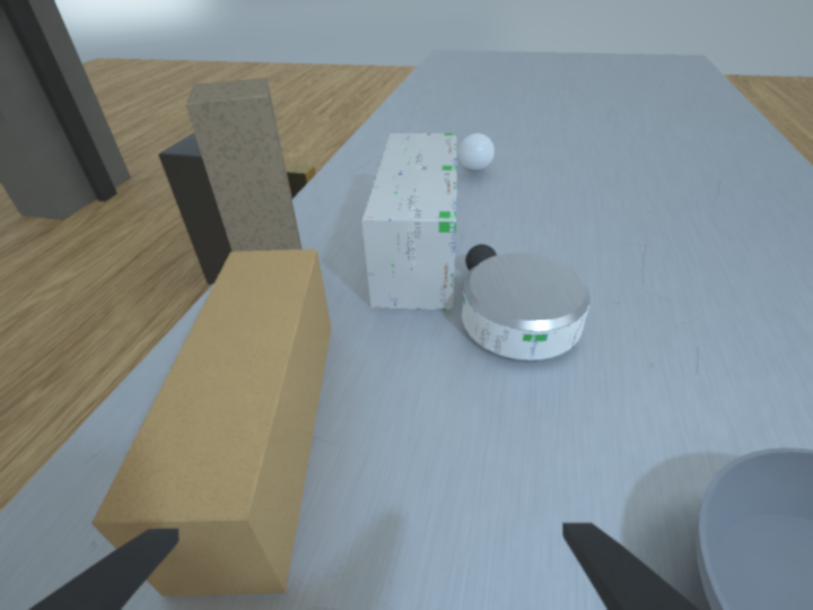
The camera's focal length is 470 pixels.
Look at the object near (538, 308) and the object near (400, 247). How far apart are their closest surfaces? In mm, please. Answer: approx. 8 millimeters
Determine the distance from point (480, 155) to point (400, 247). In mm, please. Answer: approx. 251 millimeters
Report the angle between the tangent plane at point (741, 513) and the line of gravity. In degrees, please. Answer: approx. 33°
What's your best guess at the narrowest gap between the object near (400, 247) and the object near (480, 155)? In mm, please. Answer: approx. 82 millimeters
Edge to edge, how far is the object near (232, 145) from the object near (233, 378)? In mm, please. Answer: approx. 65 millimeters
